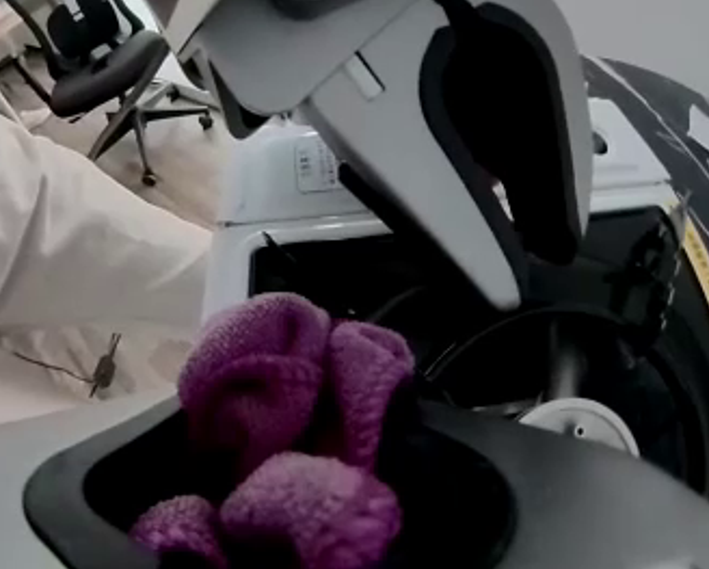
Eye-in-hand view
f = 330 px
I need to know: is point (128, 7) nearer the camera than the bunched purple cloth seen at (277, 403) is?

Nope

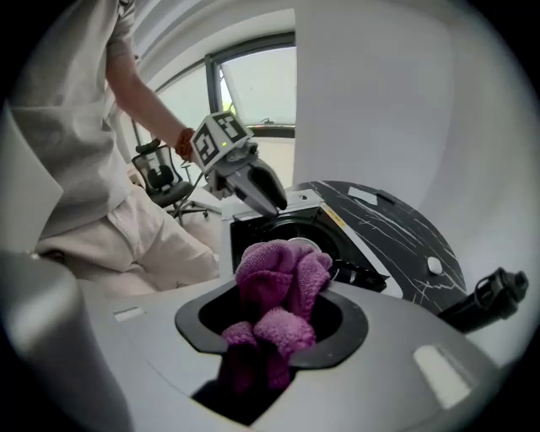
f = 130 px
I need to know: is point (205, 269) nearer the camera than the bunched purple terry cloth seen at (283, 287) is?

Nope

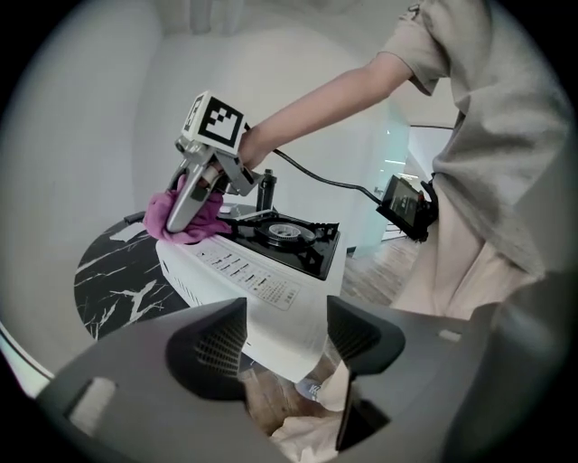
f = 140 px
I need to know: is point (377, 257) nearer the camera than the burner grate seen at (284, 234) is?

Nope

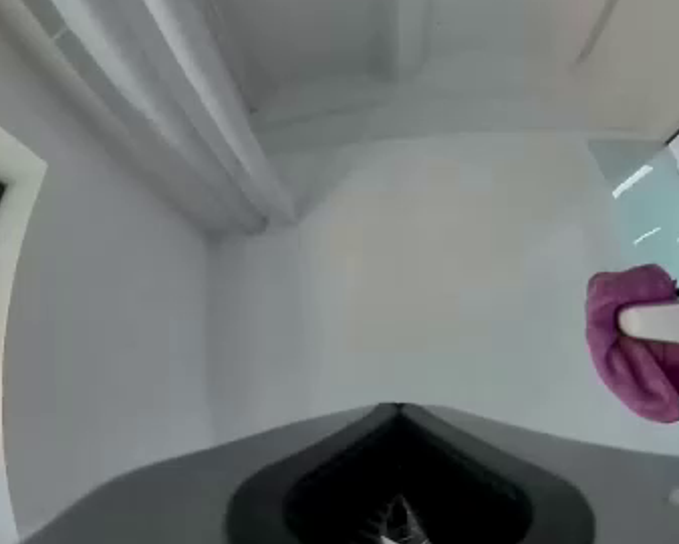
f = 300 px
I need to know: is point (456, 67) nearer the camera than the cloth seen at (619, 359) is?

Nope

